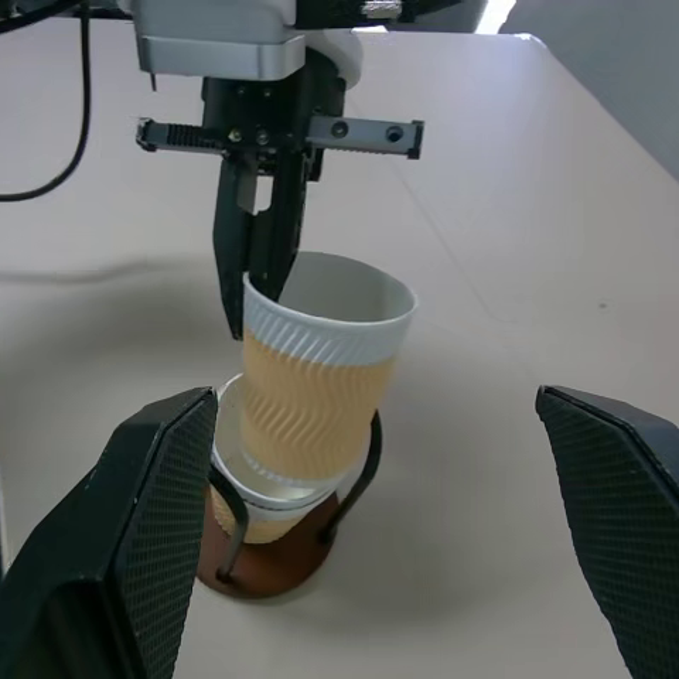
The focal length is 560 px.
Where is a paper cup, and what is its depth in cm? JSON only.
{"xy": [320, 345], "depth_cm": 20.0}
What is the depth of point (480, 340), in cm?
47.4
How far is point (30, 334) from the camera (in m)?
0.388
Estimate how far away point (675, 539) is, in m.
0.066
